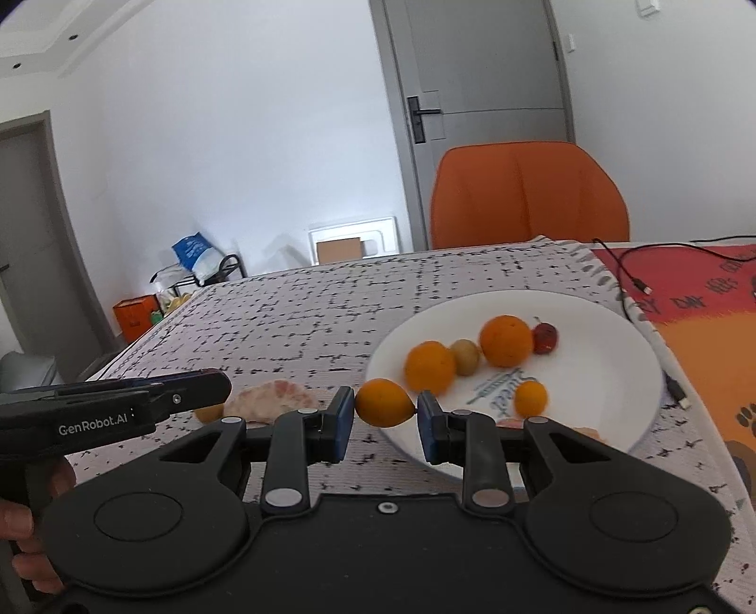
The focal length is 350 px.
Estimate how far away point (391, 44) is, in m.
1.317
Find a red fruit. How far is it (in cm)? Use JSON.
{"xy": [544, 333], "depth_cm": 26.0}
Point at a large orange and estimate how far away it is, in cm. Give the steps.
Pixel: (505, 342)
Endpoints: (497, 317), (515, 366)
Span in pixels = sqrt((515 - 497)**2 + (366 - 317)**2) = 52 px
Actual span ~ 4.0 cm
Depth = focal length * actual span / span in pixels = 350 * 4.0 / 52 = 26.9 cm
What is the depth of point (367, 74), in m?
1.411
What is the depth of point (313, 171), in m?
1.677
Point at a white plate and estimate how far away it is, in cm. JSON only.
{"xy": [602, 378], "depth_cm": 21.7}
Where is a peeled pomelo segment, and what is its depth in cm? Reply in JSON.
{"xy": [258, 404], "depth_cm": 26.5}
